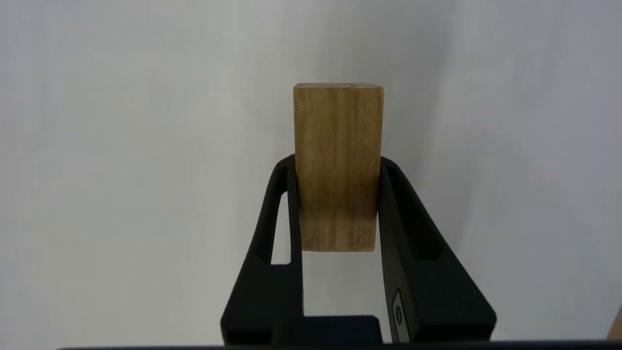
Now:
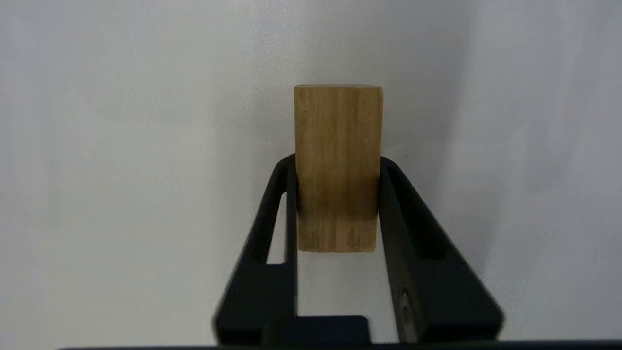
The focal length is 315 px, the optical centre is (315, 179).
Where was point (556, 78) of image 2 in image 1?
[493, 59]
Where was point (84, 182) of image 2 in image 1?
[105, 139]
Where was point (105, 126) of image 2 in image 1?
[125, 90]
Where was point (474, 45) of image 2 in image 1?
[428, 31]
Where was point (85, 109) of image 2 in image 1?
[109, 75]
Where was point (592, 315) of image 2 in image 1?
[528, 262]
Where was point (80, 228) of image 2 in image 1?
[99, 179]
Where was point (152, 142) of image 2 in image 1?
[164, 105]
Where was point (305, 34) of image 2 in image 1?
[293, 18]
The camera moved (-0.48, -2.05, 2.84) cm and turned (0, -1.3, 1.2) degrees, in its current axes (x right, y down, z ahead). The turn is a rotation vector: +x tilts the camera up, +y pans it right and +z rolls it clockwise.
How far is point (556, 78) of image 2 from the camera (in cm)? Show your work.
Match in image 1: (493, 59)
Lens distortion: small
With the camera's turn undone = (493, 59) rotated by (0, 1.3, -1.2) degrees = (500, 54)
Disparity in x = 500 − 556 = -56 px
Pixels from centre = 500 − 315 = 185 px
Depth = (focal length × move right − pixels from centre × move ahead) / disparity = (315 × (-0.48) − 185 × 2.84) / (-56) = (-151.2 − 525.4) / (-56) = -676.6 / (-56) = 12.1 cm
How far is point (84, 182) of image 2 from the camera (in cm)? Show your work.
Match in image 1: (105, 139)
Lens distortion: small
With the camera's turn undone = (105, 139) rotated by (0, 1.3, -1.2) degrees = (114, 144)
Disparity in y = 144 − 182 = -38 px
Pixels from centre = 144 − 179 = -35 px
Depth = (focal length × move down − pixels from centre × move ahead) / disparity = (315 × (-2.05) − (-35) × 2.84) / (-38) = (-645.75 − (-99.4)) / (-38) = -546.35 / (-38) = 14.4 cm
